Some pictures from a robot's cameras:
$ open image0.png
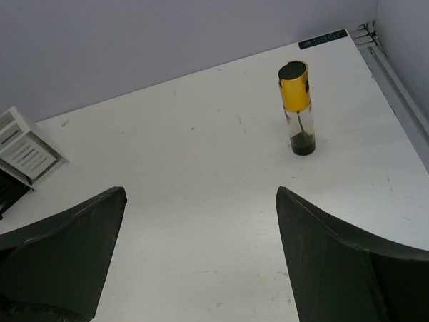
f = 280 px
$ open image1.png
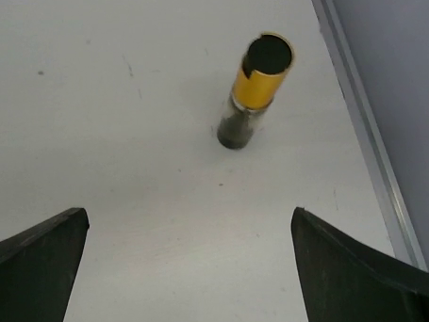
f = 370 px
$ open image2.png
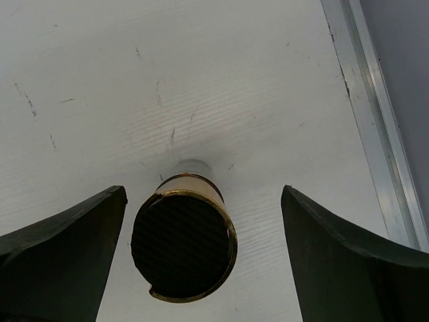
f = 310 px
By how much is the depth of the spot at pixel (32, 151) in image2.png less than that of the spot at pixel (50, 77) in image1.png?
184 mm
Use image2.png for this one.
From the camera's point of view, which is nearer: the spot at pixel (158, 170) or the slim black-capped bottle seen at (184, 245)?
The slim black-capped bottle seen at (184, 245)
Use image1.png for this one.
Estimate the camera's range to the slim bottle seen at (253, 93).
Approximately 333 mm
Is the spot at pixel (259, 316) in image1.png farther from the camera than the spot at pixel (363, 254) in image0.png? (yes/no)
Yes
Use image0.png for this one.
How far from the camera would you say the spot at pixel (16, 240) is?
Approximately 76 mm
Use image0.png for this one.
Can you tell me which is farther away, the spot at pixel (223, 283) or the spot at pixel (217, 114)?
The spot at pixel (217, 114)
